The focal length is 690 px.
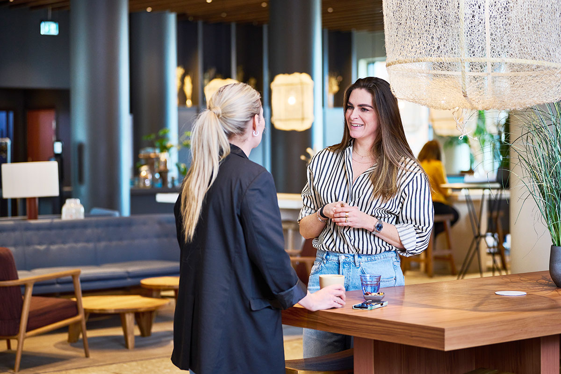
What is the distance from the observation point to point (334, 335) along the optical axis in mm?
2676

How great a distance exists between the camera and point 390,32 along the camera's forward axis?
2.28 metres

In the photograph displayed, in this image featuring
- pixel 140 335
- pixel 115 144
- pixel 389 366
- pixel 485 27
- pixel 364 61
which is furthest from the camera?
pixel 364 61

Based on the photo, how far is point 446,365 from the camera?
2.70 m

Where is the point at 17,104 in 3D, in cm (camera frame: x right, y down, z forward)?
(-586, -184, 1540)

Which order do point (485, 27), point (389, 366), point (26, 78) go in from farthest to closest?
point (26, 78) > point (389, 366) > point (485, 27)

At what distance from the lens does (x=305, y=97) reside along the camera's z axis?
373 inches

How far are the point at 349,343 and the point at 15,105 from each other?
14.3m

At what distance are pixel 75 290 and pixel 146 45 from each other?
9588 mm

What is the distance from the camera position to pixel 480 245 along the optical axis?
8914 mm

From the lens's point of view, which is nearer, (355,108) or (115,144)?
(355,108)

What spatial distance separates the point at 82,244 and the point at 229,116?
16.1ft

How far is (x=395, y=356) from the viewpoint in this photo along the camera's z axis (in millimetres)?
2443

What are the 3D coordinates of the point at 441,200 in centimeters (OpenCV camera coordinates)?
(208, 18, 895)

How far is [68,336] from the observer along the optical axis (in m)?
5.57

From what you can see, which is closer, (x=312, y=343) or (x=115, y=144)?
(x=312, y=343)

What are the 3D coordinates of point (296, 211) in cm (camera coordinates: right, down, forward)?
(18, 28, 791)

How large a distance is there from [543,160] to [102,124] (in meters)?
8.44

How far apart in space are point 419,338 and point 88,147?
9.02 m

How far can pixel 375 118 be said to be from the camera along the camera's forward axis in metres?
2.66

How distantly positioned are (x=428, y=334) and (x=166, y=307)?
5488 mm

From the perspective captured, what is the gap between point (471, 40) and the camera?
6.59ft

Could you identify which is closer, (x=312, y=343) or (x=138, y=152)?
(x=312, y=343)
